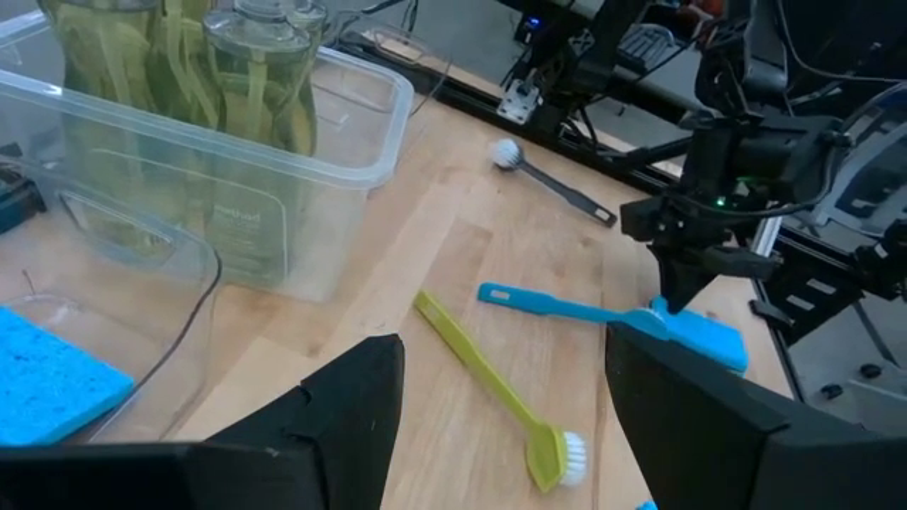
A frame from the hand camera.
Which way should the gripper move sideways to bump into the blue sponge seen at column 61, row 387, left or right, from the camera's view?

left

Would swinging the camera left bring the blue sponge closer to the middle of the image?

yes

Suppose two copies of the bottle seen at column 260, row 50 slid sideways at the same speed in opposite directions. Which way, left or right, is the one that exits the photo first going?

left

